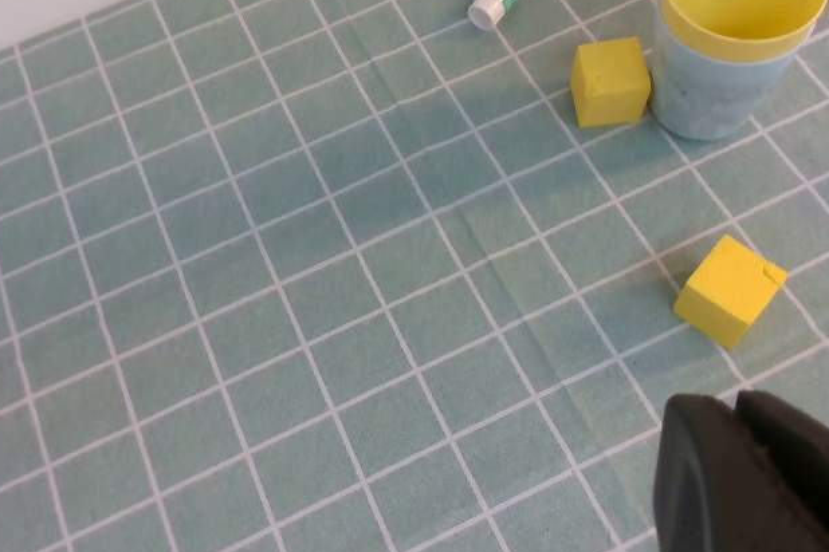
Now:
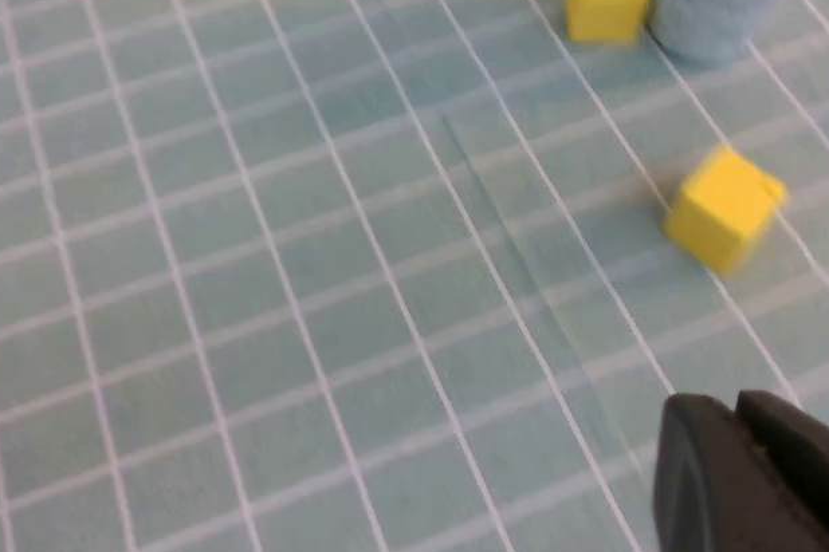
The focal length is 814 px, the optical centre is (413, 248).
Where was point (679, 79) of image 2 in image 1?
[683, 158]
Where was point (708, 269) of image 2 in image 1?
[720, 348]
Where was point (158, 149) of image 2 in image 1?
[198, 260]
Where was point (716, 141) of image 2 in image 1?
[723, 219]
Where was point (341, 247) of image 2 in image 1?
[371, 346]
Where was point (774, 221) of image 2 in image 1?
[780, 295]
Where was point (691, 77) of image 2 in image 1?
[695, 155]
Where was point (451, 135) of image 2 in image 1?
[468, 229]
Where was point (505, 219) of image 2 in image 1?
[523, 309]
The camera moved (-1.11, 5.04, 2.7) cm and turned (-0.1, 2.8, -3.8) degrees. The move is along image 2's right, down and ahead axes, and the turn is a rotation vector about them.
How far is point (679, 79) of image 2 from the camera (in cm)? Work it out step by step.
Match in image 1: (683, 158)
Lens distortion: small
Corrected for the turn = (683, 158) rotated by (0.1, -2.8, 3.8) degrees = (645, 174)
Disparity in y = 174 - 79 = 95 px
Pixels from centre = 174 - 248 = -74 px
Depth = (focal length · move down - pixels from centre · move ahead) / disparity = (814 · 5.04 - (-74) · 2.7) / 95 = (4102.56 - (-199.8)) / 95 = 4302.36 / 95 = 45.3 cm
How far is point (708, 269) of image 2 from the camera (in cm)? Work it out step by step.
Match in image 1: (720, 348)
Lens distortion: small
Corrected for the turn = (720, 348) rotated by (0.1, -2.8, 3.8) degrees = (668, 363)
Disparity in y = 363 - 269 = 94 px
Pixels from centre = 363 - 248 = 115 px
Depth = (focal length · move down - pixels from centre · move ahead) / disparity = (814 · 5.04 - 115 · 2.7) / 94 = (4102.56 - 310.5) / 94 = 3792.06 / 94 = 40.3 cm
